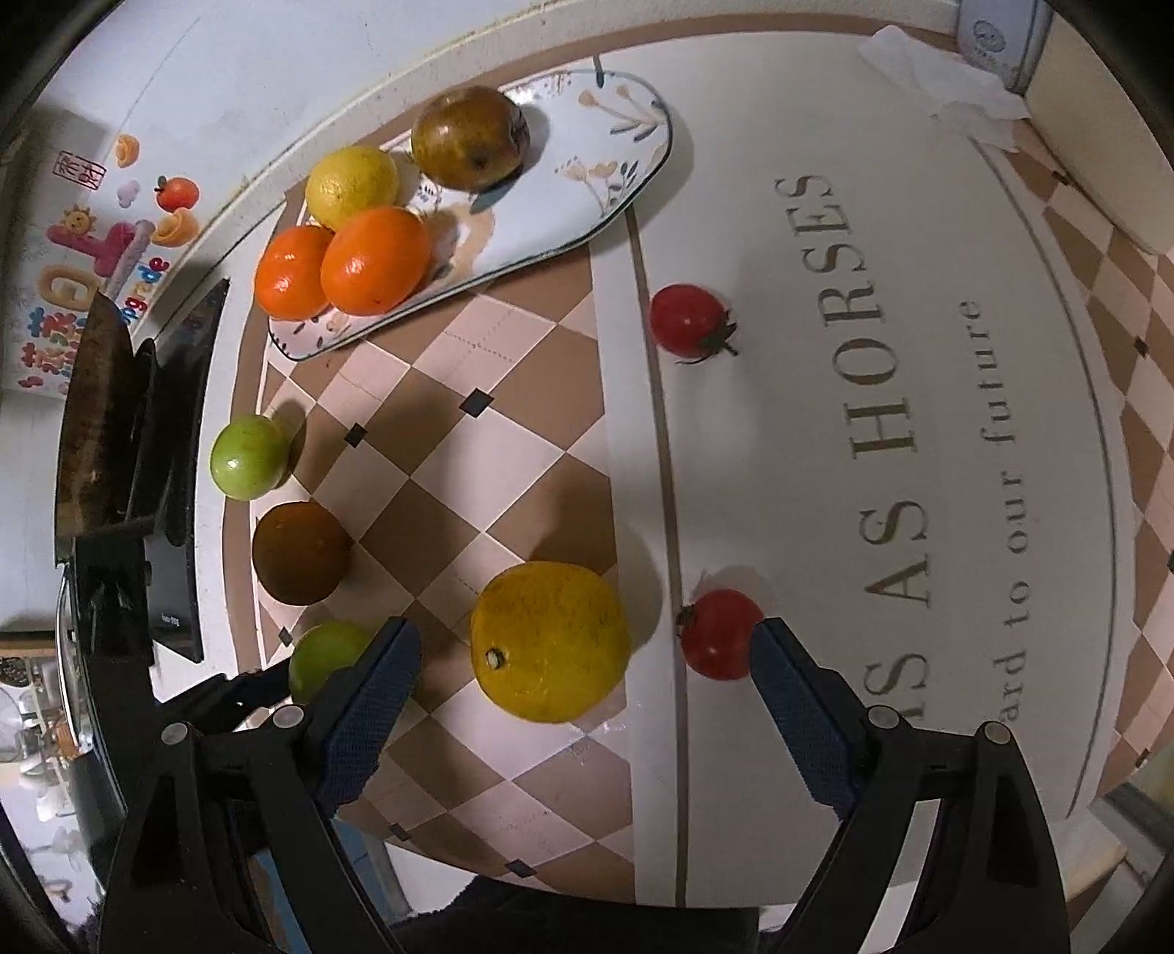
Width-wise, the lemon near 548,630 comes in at 0.050 metres.
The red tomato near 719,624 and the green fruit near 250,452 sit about 0.258 metres from each other.
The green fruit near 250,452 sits 0.211 metres from the camera.
